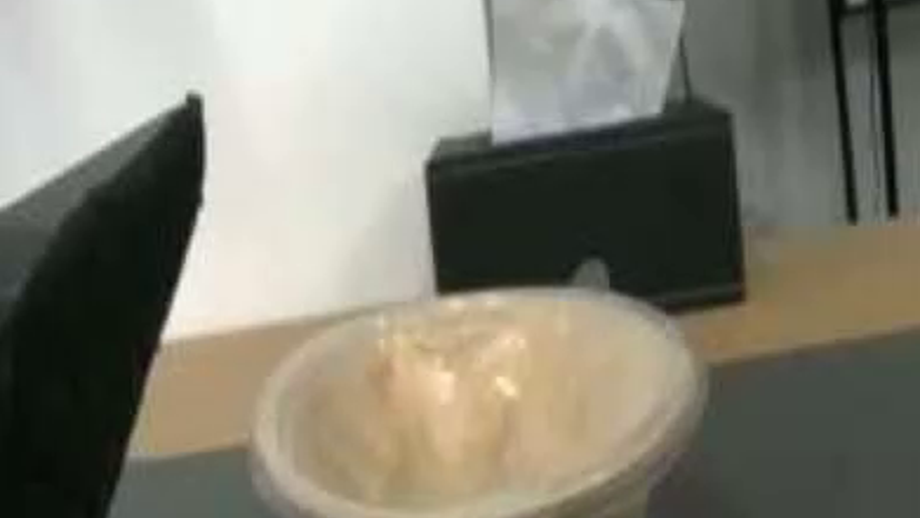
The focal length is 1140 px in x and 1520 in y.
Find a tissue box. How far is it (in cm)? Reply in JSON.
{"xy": [636, 201], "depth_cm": 73.2}
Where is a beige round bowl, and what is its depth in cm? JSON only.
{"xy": [471, 448], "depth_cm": 46.2}
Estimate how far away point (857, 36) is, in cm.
293.2
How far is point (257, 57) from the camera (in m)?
0.893
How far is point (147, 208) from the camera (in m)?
0.115
